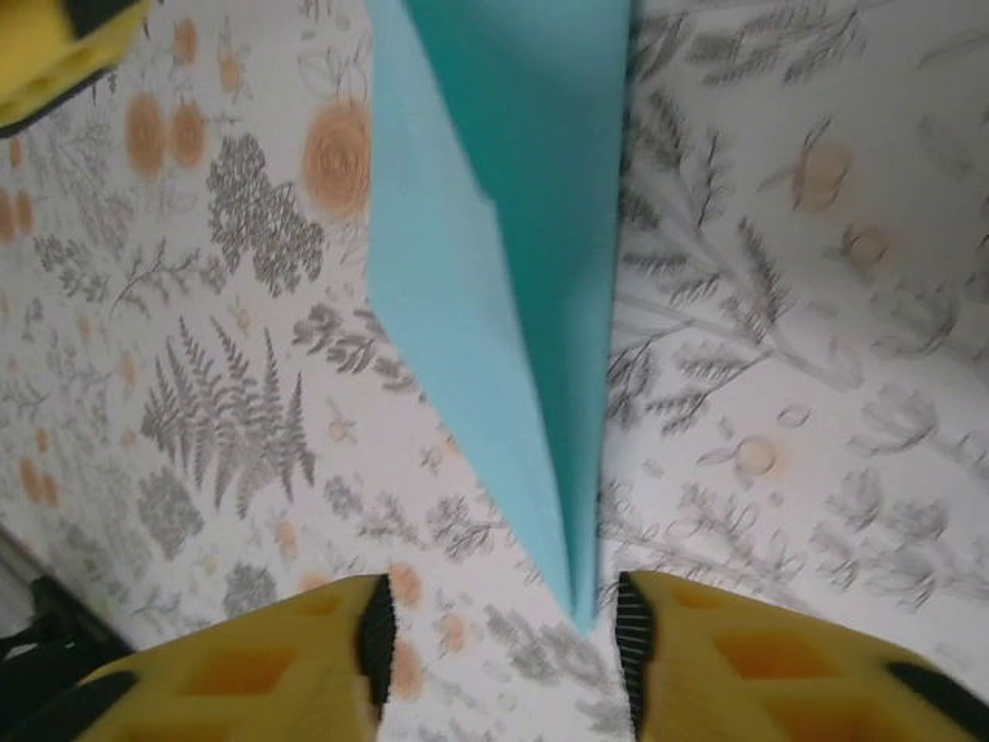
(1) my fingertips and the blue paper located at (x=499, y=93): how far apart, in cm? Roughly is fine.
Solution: Around 14cm.
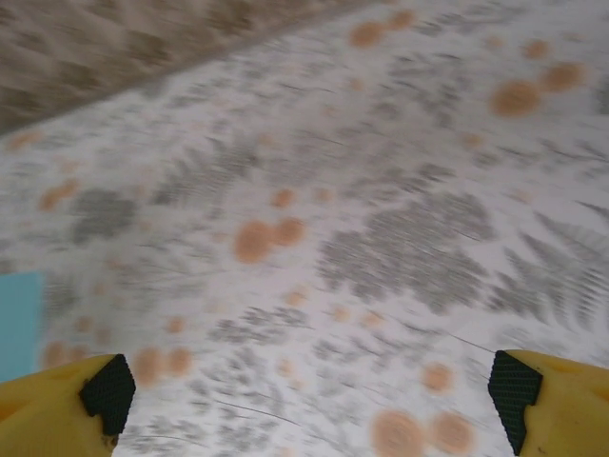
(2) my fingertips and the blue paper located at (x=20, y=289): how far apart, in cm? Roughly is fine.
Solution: Around 27cm.
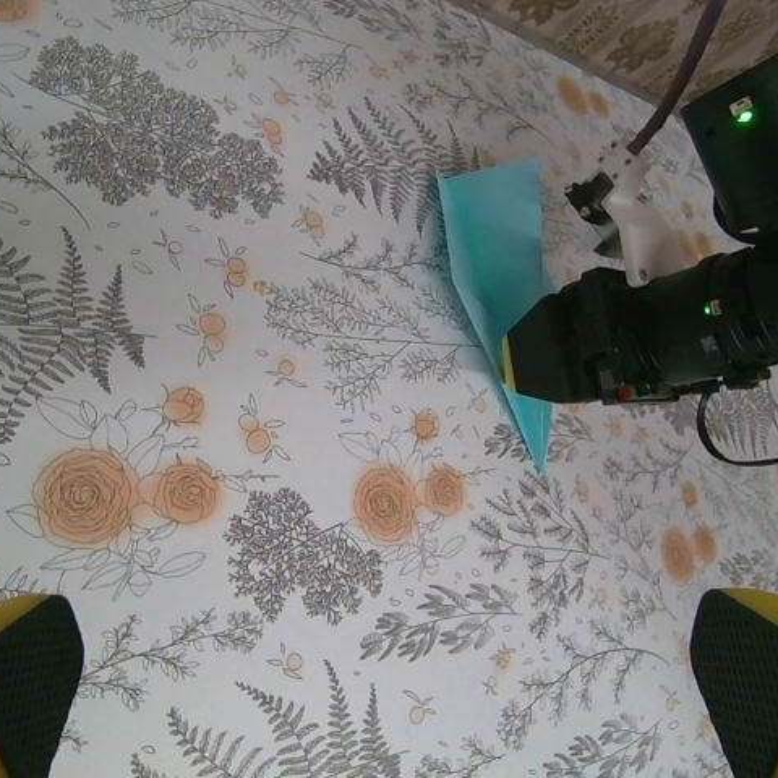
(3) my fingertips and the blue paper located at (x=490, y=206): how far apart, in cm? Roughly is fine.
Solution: Around 38cm.
